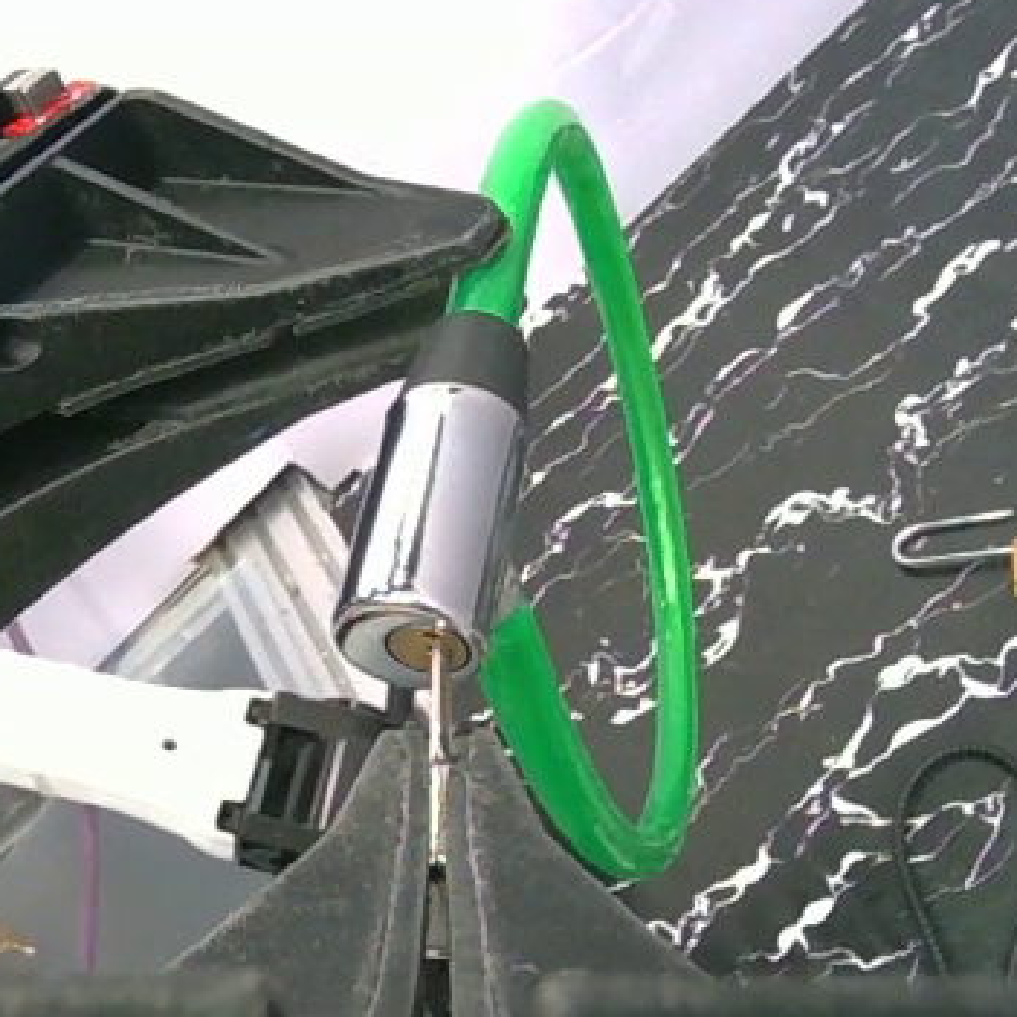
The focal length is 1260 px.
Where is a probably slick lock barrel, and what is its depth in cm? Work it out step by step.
Position in the image: (424, 583)
Edge pixels: (373, 484), (511, 517)
Span in the image = sqrt((511 - 373)**2 + (517 - 484)**2) = 142 px
Actual span ~ 1.9 cm
Depth = focal length * actual span / span in the image = 1260 * 1.9 / 142 = 16.9 cm
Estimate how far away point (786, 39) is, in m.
0.762
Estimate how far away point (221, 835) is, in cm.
51.9
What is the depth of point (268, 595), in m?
0.814
